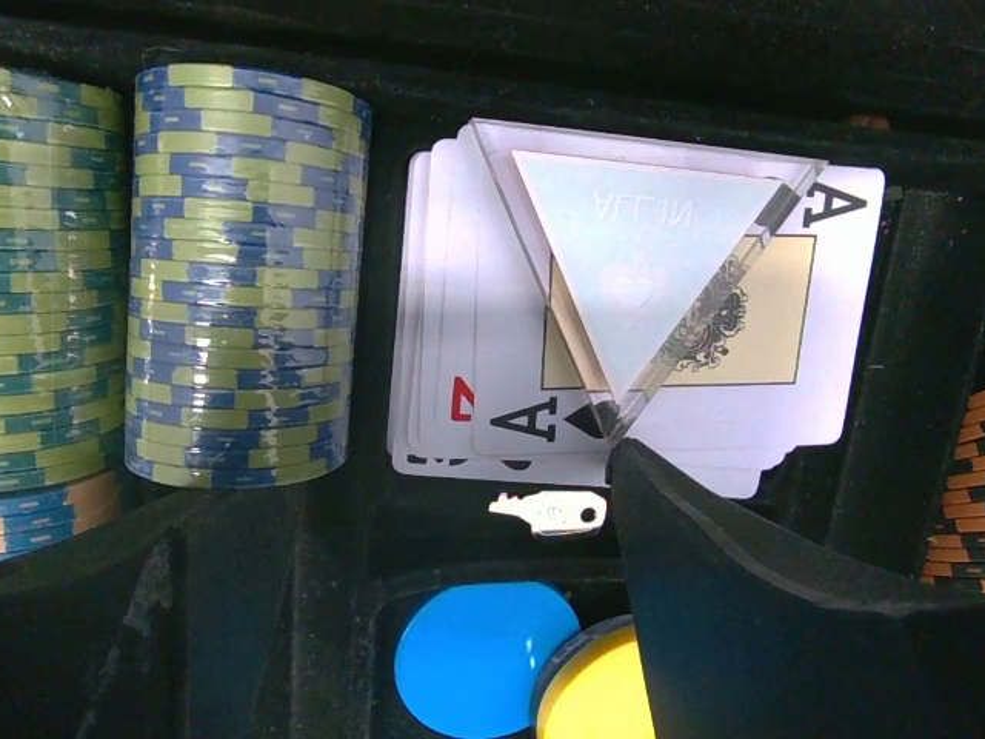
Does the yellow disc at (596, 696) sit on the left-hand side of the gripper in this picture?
No

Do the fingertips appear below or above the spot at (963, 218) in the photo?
Below

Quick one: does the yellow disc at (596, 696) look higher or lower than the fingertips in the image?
Lower

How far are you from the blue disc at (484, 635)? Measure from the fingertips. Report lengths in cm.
5.4

